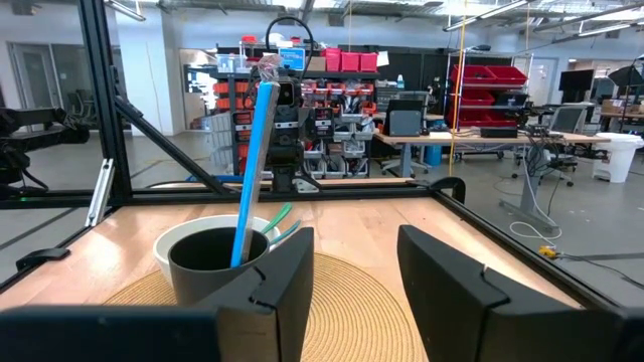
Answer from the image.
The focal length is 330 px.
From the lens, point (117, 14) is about 4.8m away.
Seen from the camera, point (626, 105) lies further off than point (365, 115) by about 2.4m.
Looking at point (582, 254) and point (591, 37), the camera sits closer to point (582, 254).
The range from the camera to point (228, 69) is 2.7m.
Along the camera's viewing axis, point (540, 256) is 0.5m out.
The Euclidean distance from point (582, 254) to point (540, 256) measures 2.3m.
